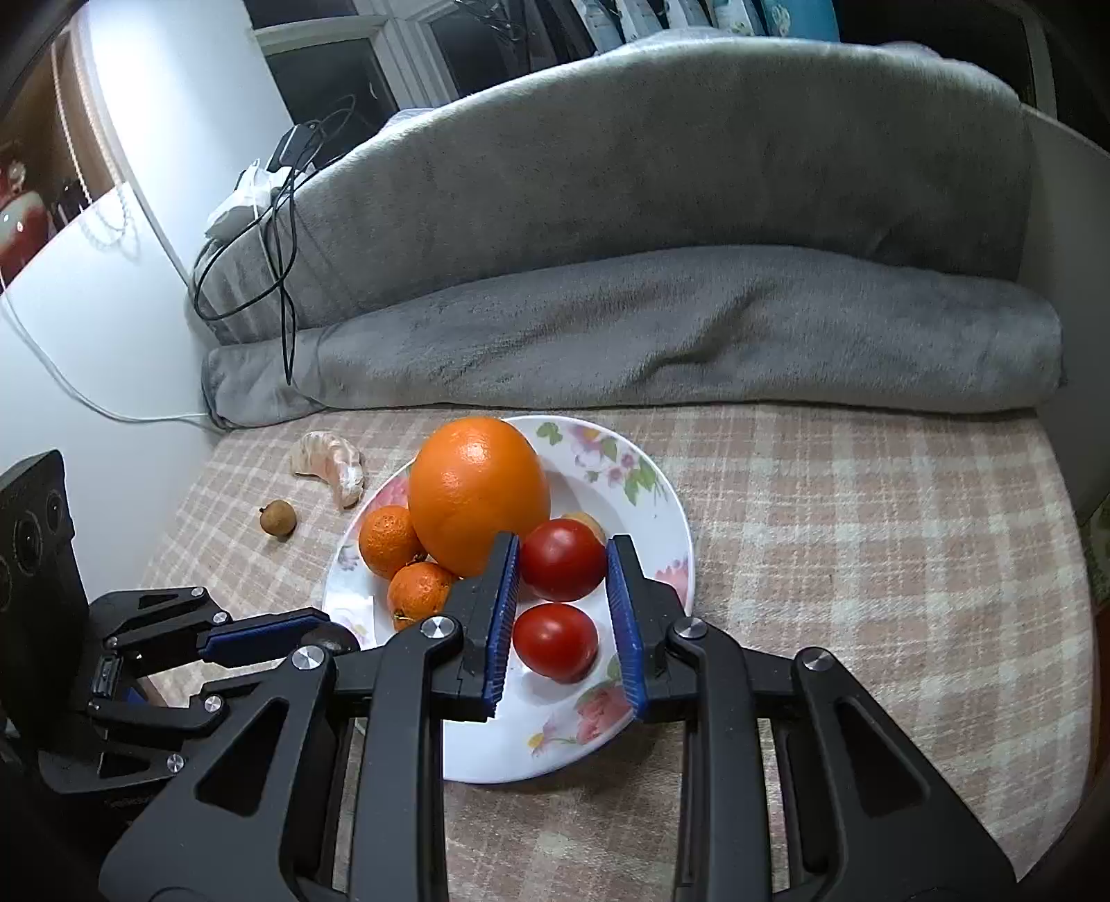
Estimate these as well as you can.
Explaining to a person looking back at the camera: is the small brown fruit at <279, 518> on their left or right relative to the cherry tomato at <560, 552>?

Right.

To push the cherry tomato at <560, 552> away from the small brown fruit at <279, 518>, should I put my hand on the left or right side of the cherry tomato at <560, 552>, as seen from the camera?

Left.

In a camera frame with z pointing forward, is the z-offset from the large orange at <476, 480> to the cherry tomato at <560, 552> negative or positive?

Negative.

